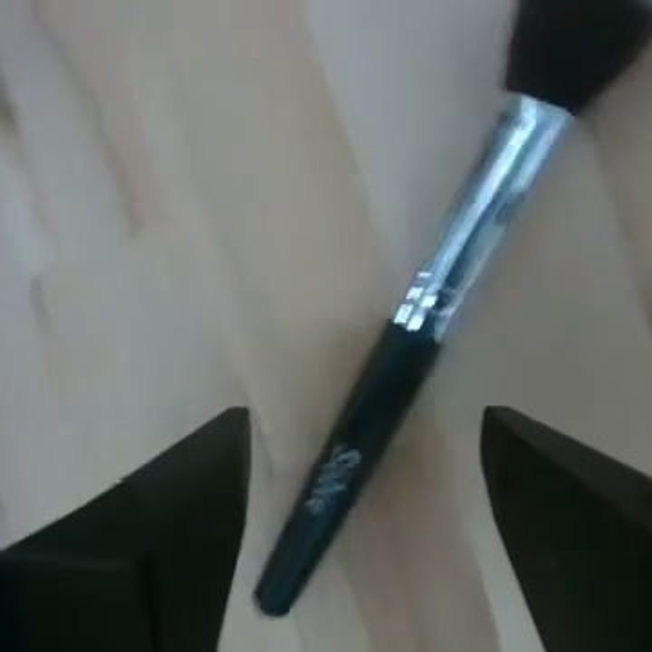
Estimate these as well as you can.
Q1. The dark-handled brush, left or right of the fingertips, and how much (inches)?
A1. Right: 1.4 inches.

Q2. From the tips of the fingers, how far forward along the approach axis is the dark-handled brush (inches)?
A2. ~0.7 inches.

